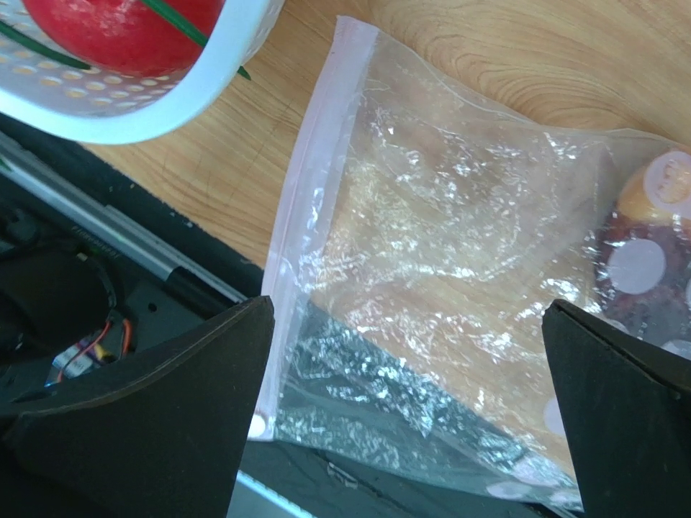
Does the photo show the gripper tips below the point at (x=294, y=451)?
Nope.

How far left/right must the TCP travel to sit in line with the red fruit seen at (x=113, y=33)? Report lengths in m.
Something like 0.119 m to the left.

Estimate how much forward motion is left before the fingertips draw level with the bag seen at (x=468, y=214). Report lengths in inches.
Roughly 4.0 in ahead of the tips.

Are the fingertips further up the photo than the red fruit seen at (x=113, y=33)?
Nope.

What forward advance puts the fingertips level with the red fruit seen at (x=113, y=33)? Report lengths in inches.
Around 4.2 in to go.

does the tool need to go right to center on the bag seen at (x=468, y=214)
yep

